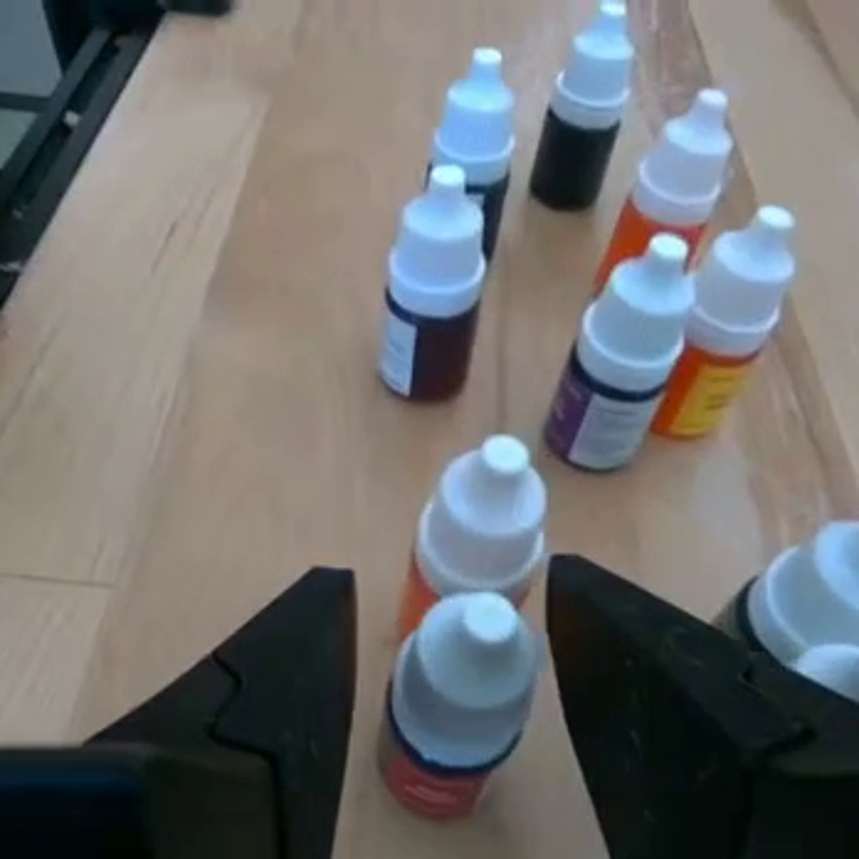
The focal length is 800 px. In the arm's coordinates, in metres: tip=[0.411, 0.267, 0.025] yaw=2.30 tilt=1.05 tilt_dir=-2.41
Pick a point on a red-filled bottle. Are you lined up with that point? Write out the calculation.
Red-filled bottle: pixel (452, 704)
Where the gripper would land if it went straight down: (454, 583)
Gap right in the picture ≈ -0.001 m
Gap up in the picture ≈ -0.019 m
Picture right, in the arm's axes = (cos(yaw), sin(yaw)) = (cos(2.30), sin(2.30)) = (-0.666, 0.746)
Picture up, in the arm's axes = (-sin(yaw), cos(yaw)) = (-0.746, -0.666)
Move = gap right × picture right + gap up × picture up = -0.001 × (-0.666, 0.746) + (-0.019) × (-0.746, -0.666) = (0.015, 0.012) m
New position = tip + move = (0.411, 0.267) + (0.015, 0.012) = (0.426, 0.279) m
Length of the move = √(0.015² + 0.012²) = 0.019 m
Lined up (within 0.02 m)? 0.019 < 0.02, so yes
